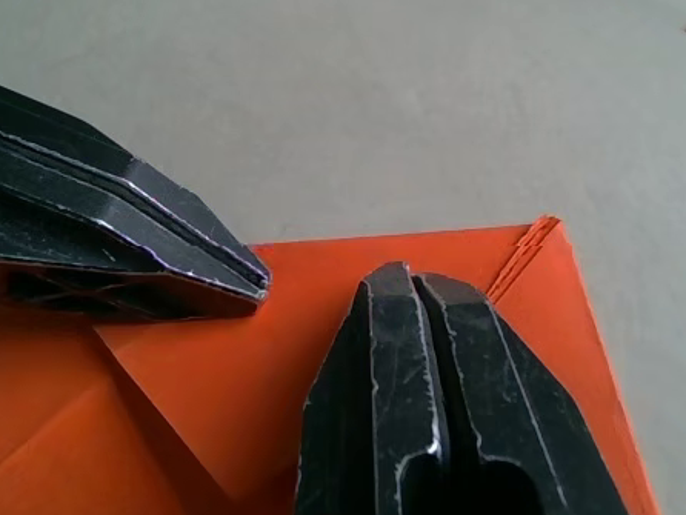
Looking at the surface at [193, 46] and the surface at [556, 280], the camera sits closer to the surface at [556, 280].
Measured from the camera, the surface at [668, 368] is 9.6cm away.
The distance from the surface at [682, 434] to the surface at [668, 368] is 1.1cm.
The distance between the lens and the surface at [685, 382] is 9.5cm.
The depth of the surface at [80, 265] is 9.3cm.
